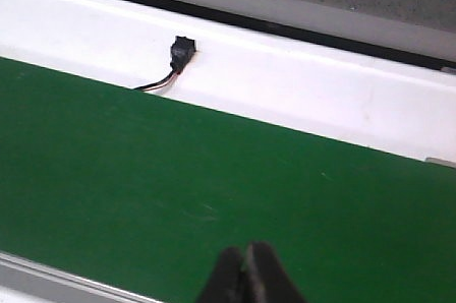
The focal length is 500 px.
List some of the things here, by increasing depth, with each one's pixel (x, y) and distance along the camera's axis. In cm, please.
black cable connector: [182, 49], 50.0 cm
black plastic part: [183, 49], 50.0 cm

